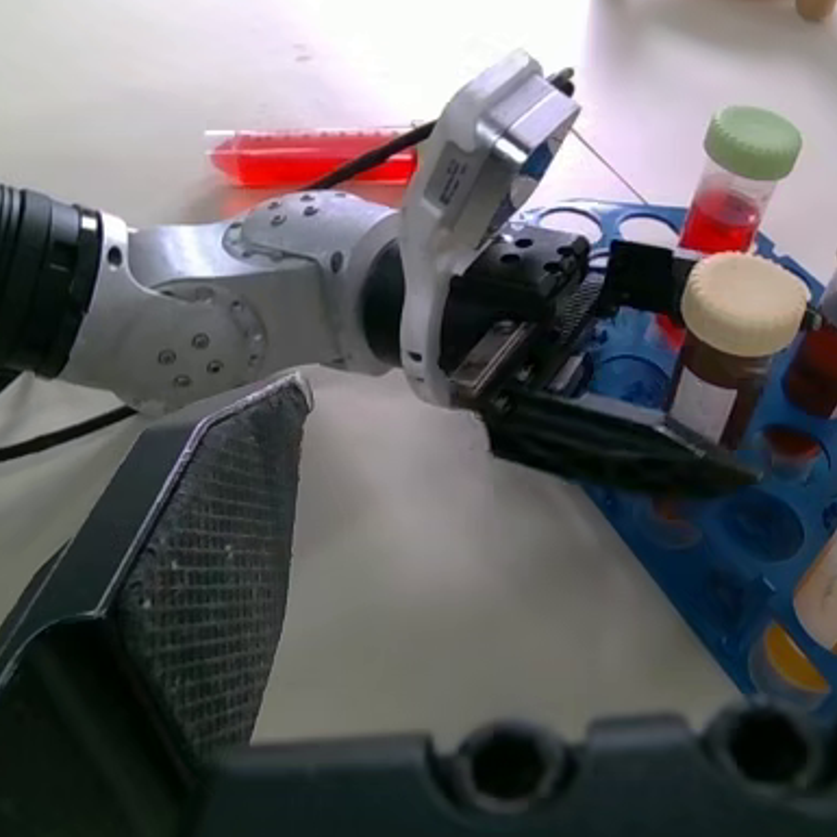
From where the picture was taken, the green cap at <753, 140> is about 29.8 cm away.
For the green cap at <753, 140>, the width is 3.2 cm.
